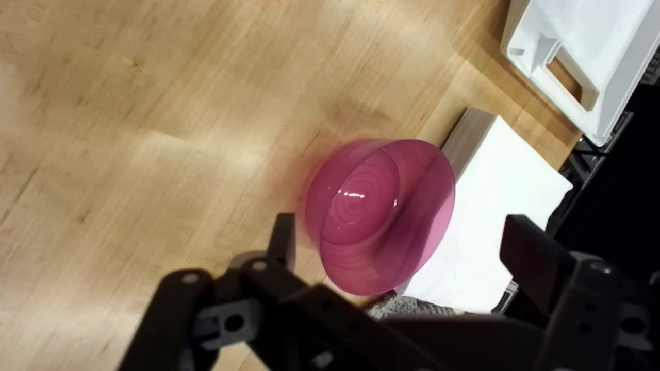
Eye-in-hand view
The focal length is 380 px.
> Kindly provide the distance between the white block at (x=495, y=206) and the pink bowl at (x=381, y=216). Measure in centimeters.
11.0 cm
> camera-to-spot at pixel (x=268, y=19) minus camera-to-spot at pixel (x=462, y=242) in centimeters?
-12.9 cm
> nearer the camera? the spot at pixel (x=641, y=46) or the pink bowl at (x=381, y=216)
The pink bowl at (x=381, y=216)
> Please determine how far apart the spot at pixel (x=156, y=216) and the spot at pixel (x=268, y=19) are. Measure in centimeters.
13.4 cm
